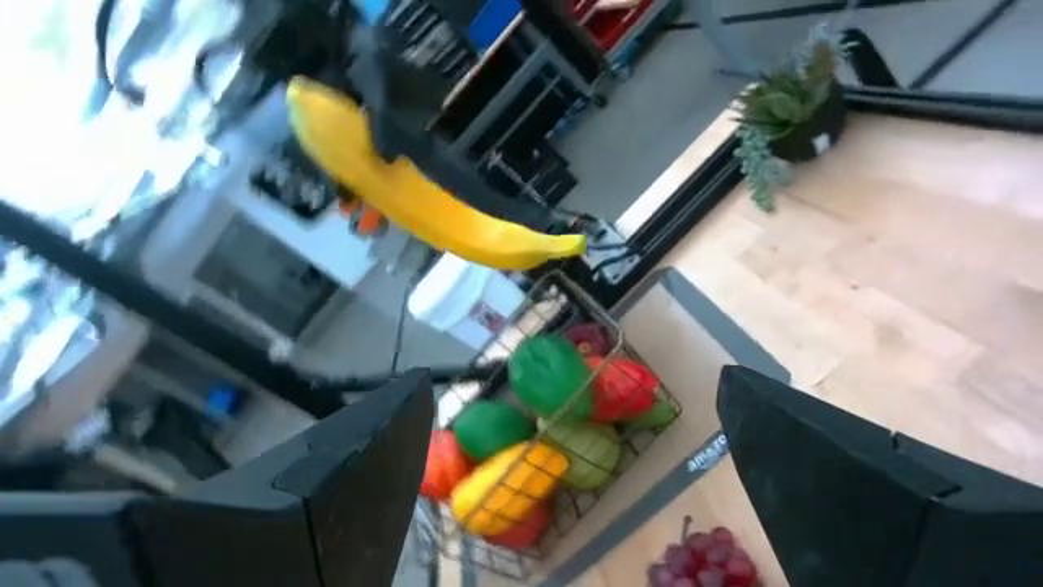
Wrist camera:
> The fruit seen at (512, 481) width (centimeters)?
I'd put it at 5.7 cm.
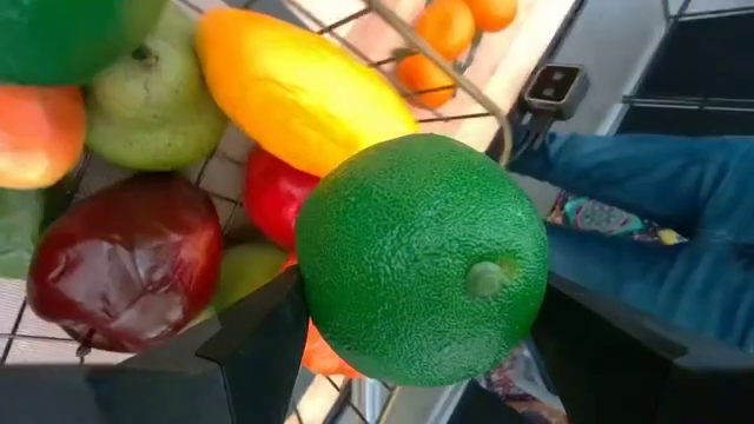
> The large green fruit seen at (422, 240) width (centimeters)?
I'd put it at 5.8 cm.
